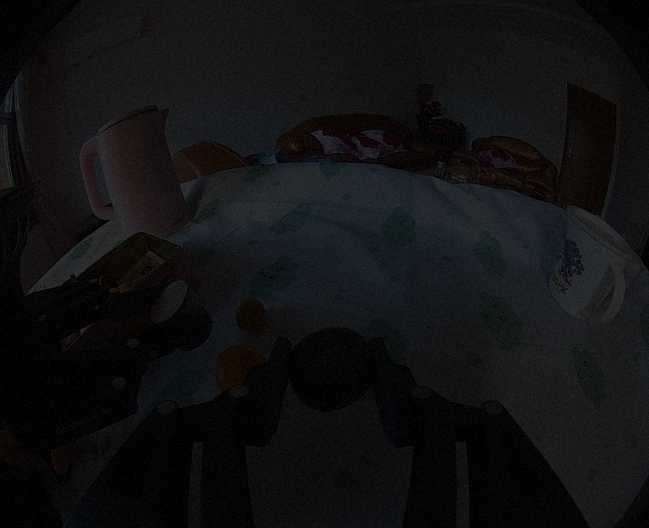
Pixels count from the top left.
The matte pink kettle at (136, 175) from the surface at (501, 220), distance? Approximately 53.0 centimetres
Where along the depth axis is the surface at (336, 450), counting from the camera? Approximately 11.7 centimetres
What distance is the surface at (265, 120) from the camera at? Approximately 222.8 centimetres
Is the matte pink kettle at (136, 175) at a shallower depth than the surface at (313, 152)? Yes
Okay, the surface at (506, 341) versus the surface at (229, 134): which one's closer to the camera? The surface at (506, 341)
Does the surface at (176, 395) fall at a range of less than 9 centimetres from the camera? No
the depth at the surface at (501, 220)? Approximately 26.0 centimetres
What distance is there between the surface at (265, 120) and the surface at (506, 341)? Approximately 283.6 centimetres
